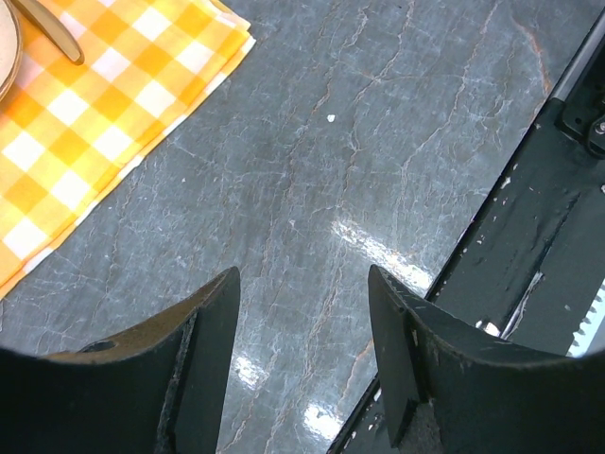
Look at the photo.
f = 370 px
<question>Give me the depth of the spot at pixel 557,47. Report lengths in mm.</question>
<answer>346mm</answer>
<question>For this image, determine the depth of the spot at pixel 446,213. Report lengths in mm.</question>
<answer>315mm</answer>
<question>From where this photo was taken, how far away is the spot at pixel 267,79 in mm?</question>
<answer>325mm</answer>
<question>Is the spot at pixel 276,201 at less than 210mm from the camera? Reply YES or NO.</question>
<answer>NO</answer>
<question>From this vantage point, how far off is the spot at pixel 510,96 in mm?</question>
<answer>336mm</answer>
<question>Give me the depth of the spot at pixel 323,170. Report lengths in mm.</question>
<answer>315mm</answer>
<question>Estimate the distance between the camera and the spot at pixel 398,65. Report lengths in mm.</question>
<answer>334mm</answer>
